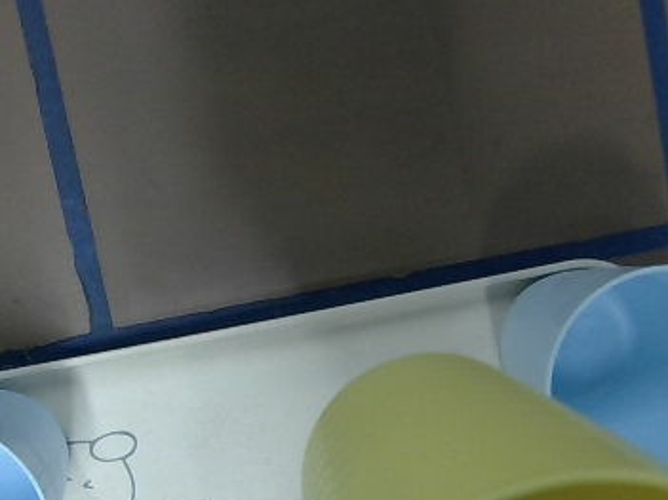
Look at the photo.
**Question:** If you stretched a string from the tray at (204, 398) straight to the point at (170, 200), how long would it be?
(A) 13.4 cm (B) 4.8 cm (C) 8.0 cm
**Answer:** (C)

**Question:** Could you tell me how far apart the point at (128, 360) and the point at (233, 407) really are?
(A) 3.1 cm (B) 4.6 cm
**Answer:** (B)

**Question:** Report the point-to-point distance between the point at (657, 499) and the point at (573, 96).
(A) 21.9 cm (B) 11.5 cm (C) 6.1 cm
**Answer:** (A)

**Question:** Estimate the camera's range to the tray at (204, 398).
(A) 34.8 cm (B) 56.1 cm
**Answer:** (A)

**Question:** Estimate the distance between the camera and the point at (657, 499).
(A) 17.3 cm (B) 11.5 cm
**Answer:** (A)

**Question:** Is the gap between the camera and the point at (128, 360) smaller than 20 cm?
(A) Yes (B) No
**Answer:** (B)

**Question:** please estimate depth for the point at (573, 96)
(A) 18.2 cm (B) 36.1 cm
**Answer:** (B)

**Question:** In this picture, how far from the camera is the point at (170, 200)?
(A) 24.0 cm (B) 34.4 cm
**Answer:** (B)

